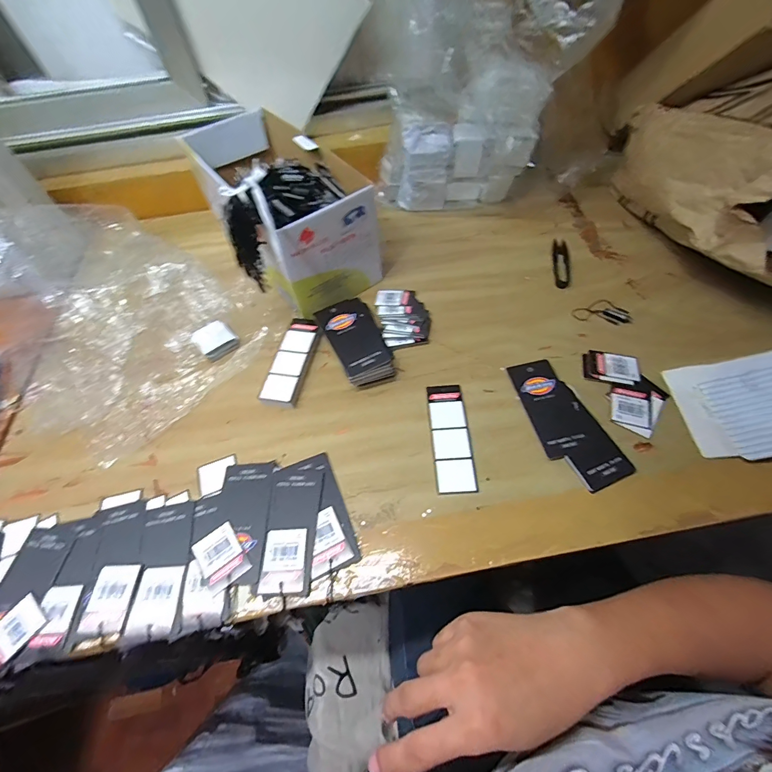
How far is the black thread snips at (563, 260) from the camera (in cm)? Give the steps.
Opposite edges: (557, 239), (561, 289)
True span: about 6.8 cm
Span in pixels = sqrt((561 - 557)^2 + (289 - 239)^2) = 50 px
Focal length: about 380 px
Distance from the camera = focal length * true span / span in pixels = 380 * 6.8 / 50 = 51.7 cm
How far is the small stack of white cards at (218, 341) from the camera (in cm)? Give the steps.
Opposite edges: (199, 351), (231, 328)
True span: about 4.8 cm
Span in pixels = sqrt((231 - 199)^2 + (351 - 328)^2) = 39 px
Distance from the camera = focal length * true span / span in pixels = 380 * 4.8 / 39 = 46.8 cm
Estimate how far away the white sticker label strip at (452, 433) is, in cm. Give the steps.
Opposite edges: (445, 385), (458, 494)
True span: about 11.1 cm
Span in pixels = sqrt((458 - 445)^2 + (494 - 385)^2) = 110 px
Distance from the camera = focal length * true span / span in pixels = 380 * 11.1 / 110 = 38.3 cm
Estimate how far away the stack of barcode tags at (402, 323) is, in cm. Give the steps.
Opposite edges: (394, 289), (394, 350)
True span: about 7.6 cm
Span in pixels = 350 - 289 = 61 px
Distance from the camera = focal length * true span / span in pixels = 380 * 7.6 / 61 = 47.3 cm
